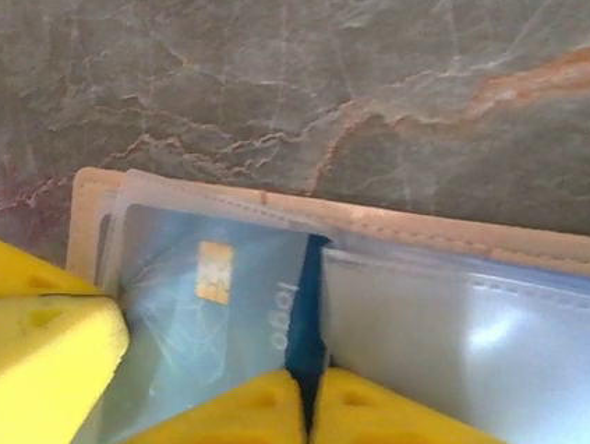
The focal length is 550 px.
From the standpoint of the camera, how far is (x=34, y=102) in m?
0.150

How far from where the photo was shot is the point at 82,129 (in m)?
0.137

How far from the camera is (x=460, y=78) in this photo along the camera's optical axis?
83 mm

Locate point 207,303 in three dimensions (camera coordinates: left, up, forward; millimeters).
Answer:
(17, -16, 109)

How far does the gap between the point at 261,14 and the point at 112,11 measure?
0.152ft

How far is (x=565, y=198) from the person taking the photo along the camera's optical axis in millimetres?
75

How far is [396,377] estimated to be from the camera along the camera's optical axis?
87 millimetres

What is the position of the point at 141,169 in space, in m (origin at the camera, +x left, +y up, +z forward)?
(0.035, 0.012, 0.125)

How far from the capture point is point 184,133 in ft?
0.384

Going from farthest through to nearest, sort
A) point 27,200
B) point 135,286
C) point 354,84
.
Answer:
point 27,200 → point 135,286 → point 354,84

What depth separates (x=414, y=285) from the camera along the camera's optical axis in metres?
0.086

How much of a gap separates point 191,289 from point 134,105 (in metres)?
0.046

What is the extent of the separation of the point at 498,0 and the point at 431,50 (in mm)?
12

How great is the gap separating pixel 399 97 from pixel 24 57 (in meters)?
0.115

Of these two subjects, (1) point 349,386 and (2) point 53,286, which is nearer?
(1) point 349,386

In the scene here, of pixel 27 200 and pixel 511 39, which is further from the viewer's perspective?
pixel 27 200

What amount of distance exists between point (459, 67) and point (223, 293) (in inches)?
2.33

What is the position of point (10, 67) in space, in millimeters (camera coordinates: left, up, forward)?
(82, 44, 156)

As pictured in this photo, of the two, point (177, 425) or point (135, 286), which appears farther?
point (135, 286)

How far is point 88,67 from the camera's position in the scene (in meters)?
0.135

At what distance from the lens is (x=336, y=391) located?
0.083m

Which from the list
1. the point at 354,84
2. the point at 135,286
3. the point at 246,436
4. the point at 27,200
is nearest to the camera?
the point at 246,436
